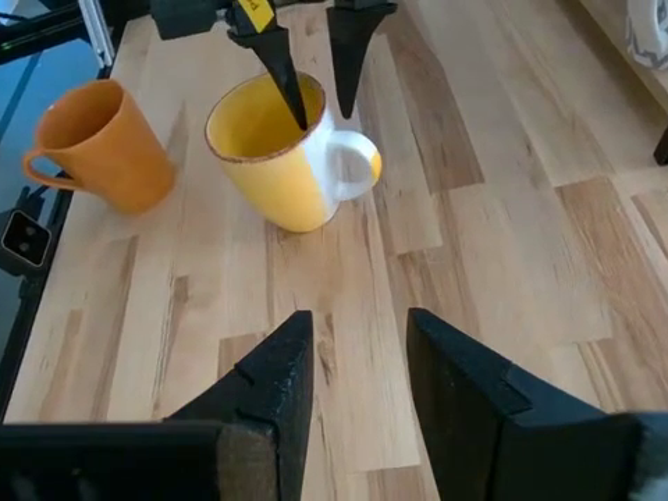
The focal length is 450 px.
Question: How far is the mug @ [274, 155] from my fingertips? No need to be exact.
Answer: approx. 197 mm

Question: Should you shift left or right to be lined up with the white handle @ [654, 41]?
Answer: right

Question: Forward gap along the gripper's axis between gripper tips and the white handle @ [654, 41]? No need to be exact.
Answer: approx. 217 mm

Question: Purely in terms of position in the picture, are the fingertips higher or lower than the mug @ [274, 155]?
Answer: lower

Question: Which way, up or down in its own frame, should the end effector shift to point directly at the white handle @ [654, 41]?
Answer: up

